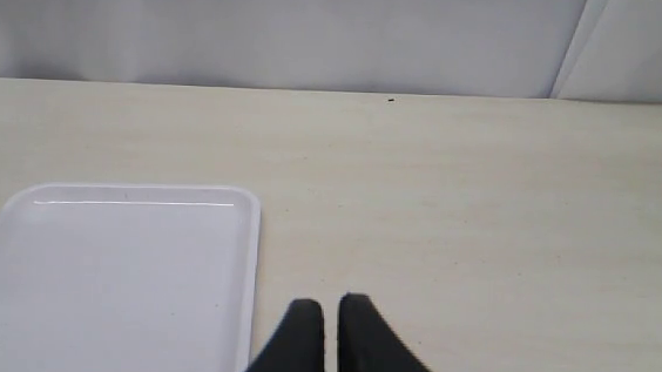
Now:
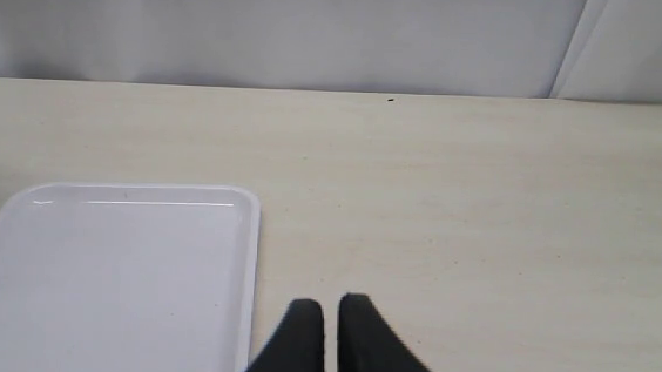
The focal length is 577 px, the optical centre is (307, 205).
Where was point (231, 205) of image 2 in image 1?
[232, 206]
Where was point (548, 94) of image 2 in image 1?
[549, 94]
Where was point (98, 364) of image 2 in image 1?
[97, 365]
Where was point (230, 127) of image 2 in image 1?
[230, 127]
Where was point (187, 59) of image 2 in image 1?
[187, 59]
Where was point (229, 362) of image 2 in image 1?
[229, 362]
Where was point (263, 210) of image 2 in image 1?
[263, 210]
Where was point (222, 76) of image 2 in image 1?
[222, 77]
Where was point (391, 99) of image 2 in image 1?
[391, 99]
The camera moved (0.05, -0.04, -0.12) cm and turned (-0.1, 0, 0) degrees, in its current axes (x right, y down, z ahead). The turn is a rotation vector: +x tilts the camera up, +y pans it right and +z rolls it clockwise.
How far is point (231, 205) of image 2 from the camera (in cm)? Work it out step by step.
Same point in image 1: (232, 206)
Lens distortion: small
With the camera's turn undone = (232, 206) rotated by (0.1, 0, 0) degrees = (232, 205)
Parallax in x = 232 - 231 = 1 px, too small to triangulate
Depth by eye: about 44.1 cm
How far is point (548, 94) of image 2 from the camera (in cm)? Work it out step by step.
Same point in image 1: (549, 94)
Lens distortion: small
With the camera's turn undone = (549, 94) rotated by (0.1, 0, 0) degrees = (549, 93)
Parallax in x = 549 - 548 = 1 px, too small to triangulate
Depth by eye: about 61.5 cm
